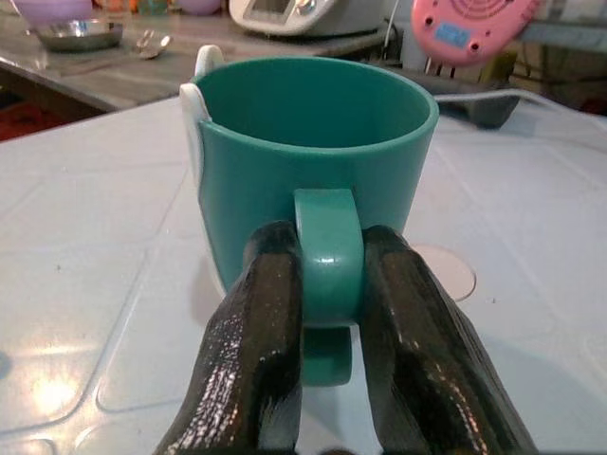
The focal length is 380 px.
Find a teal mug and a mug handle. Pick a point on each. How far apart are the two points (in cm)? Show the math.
Teal mug: at (310, 166), depth ~ 9.1 cm
Mug handle: at (329, 234), depth ~ 8.4 cm
Difference across the image ~ 1.6 cm
Depth difference = 9.1 - 8.4 = 0.7 cm
Distance = sqrt(difference across the image**2 + depth difference**2) = sqrt(1.6**2 + 0.7**2) = 1.7 cm
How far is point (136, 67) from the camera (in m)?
0.573
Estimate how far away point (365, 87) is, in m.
0.154
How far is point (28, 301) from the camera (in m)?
0.197
